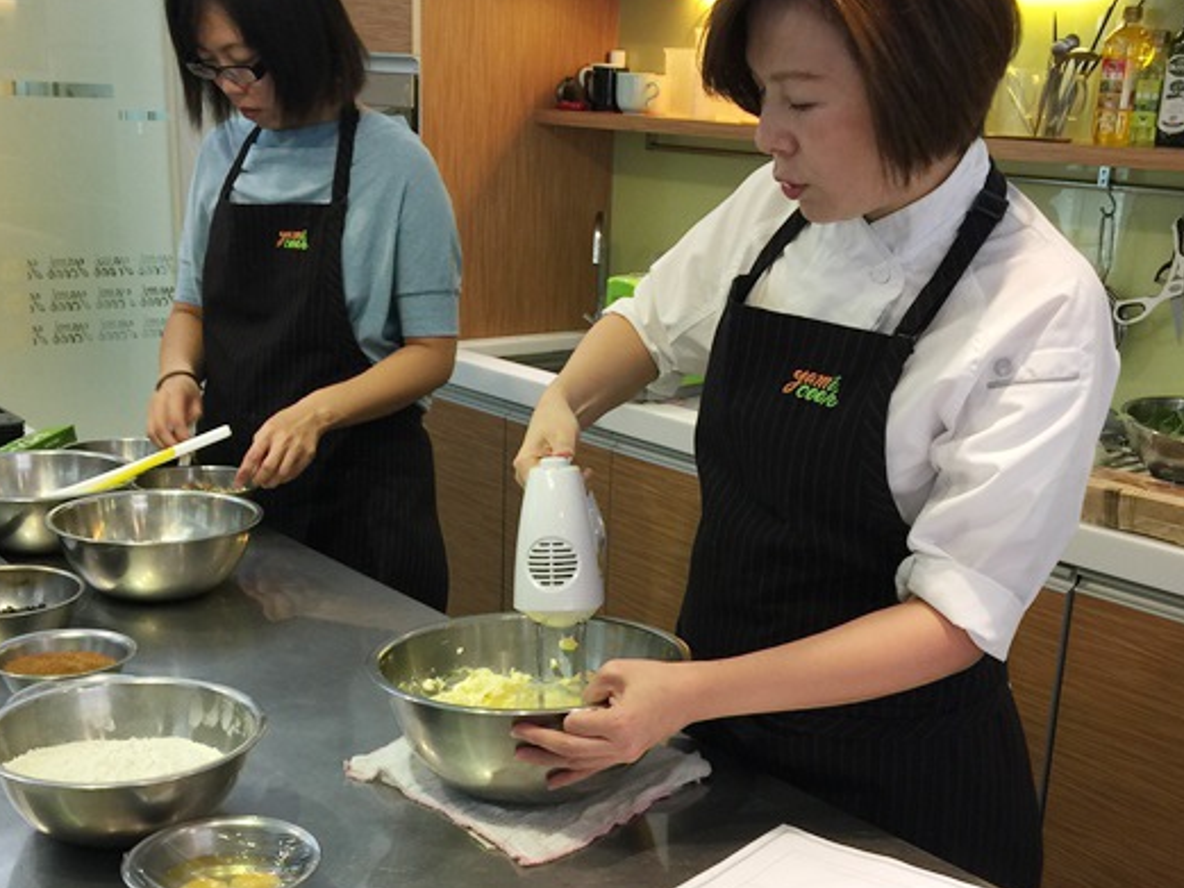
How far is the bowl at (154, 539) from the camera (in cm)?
190.5
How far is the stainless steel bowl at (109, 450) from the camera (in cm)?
231.8
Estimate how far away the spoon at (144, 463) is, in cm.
208.1
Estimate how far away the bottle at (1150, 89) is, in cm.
257.5
